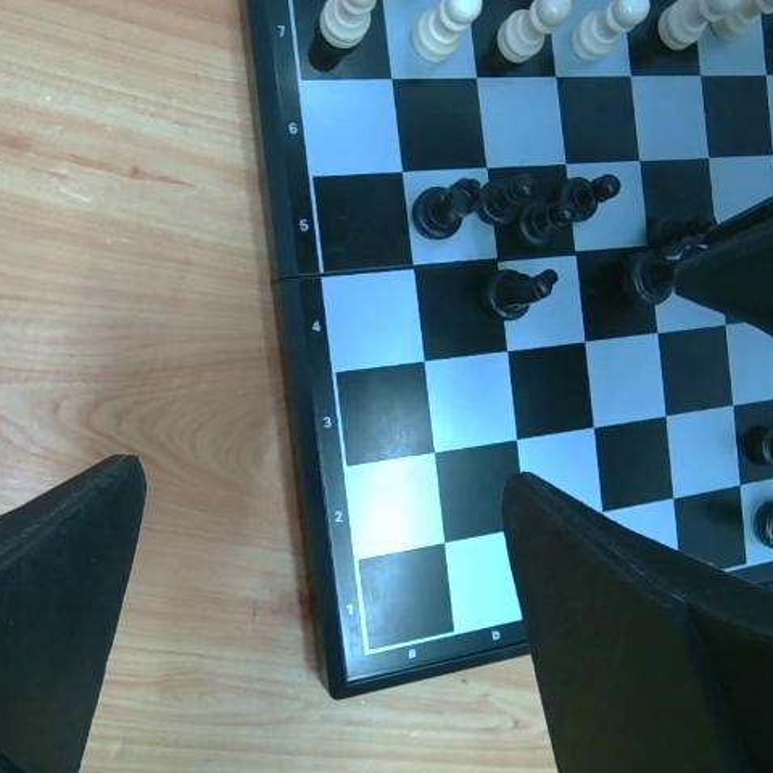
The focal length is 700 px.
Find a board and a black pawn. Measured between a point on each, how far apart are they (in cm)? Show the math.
Board: pixel (607, 393), depth ≈ 25.5 cm
Black pawn: pixel (517, 290), depth ≈ 23.4 cm
Difference across the image ≈ 5.2 cm
Depth difference = 25.5 - 23.4 = 2.1 cm
Distance = sqrt(difference across the image^2 + depth difference^2) = sqrt(5.2^2 + 2.1^2) = 5.6 cm
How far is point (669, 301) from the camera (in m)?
0.261
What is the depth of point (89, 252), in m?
0.227
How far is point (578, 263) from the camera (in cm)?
25.2
